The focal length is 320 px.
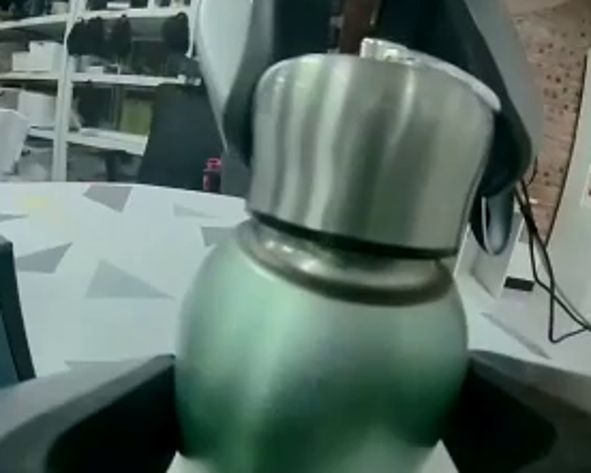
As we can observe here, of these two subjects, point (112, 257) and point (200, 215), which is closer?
point (112, 257)

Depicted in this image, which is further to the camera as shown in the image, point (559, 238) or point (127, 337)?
point (559, 238)

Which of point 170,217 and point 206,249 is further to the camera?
point 170,217

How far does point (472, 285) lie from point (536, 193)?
34.09 inches

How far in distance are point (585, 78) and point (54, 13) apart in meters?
4.015

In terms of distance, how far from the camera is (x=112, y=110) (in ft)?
6.965

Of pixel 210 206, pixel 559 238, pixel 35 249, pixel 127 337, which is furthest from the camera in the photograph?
pixel 559 238

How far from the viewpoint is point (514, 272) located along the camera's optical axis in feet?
7.567

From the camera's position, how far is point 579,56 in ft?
5.462

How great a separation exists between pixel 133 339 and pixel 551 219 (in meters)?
2.785

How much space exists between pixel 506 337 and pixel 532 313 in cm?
237.3

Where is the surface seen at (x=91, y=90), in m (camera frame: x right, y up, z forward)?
(-1.528, 1.041, 2.018)

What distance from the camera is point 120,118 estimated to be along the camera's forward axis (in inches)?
82.81

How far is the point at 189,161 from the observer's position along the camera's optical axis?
5.244ft

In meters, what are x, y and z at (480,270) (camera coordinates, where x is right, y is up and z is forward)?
(1.321, -0.268, 2.107)

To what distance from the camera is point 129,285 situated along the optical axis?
22.4 centimetres

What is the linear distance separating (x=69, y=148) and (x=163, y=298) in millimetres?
2578

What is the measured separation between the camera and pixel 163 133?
1.585 metres

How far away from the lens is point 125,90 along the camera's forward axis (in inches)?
79.69

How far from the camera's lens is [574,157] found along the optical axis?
181.9cm

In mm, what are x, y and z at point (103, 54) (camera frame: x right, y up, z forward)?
(-1265, 1152, 1729)

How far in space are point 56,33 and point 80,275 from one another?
286.2cm

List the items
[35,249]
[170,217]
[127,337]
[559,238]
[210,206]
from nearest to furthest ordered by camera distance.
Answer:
[127,337] → [35,249] → [170,217] → [210,206] → [559,238]
